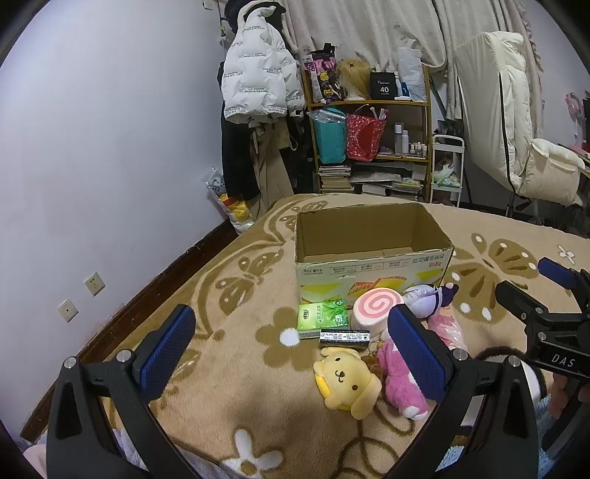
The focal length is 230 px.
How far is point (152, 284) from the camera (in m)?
1.060
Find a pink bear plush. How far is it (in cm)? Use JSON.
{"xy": [404, 395], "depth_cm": 18.4}
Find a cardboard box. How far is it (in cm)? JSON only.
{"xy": [359, 248], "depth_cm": 45.9}
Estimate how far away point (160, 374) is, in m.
0.064
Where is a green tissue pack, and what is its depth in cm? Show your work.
Position in the image: (316, 316)
Edges: (297, 322), (347, 316)
Size in pixels = √((347 - 297)² + (322 - 316)²) = 50 px
Real size ≈ 7.3 cm
Distance from the camera = focal length × real size / size in pixels = 230 × 7.3 / 50 = 33.6 cm
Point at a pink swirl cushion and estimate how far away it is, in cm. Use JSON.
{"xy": [371, 308], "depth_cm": 29.4}
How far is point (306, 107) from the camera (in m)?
1.121
